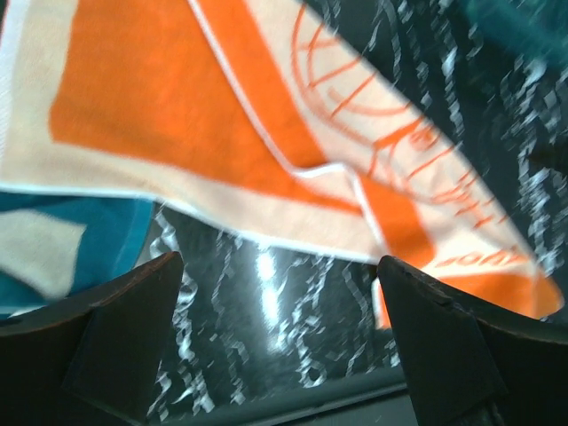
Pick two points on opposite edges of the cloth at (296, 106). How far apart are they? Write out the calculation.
True size ≈ 23.6 cm
Endpoints: (264, 240), (318, 18)
Apparent size = sqrt((318 - 264)^2 + (240 - 18)^2) = 228 px
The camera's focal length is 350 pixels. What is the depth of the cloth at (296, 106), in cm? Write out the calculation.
Depth = focal length * true size / apparent size = 350 * 23.6 / 228 = 36.2 cm
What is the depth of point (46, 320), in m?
0.072
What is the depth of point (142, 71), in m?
0.323
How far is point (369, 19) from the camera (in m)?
0.377
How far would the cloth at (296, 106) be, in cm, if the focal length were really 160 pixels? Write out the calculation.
Depth = focal length * true size / apparent size = 160 * 23.6 / 228 = 16.6 cm
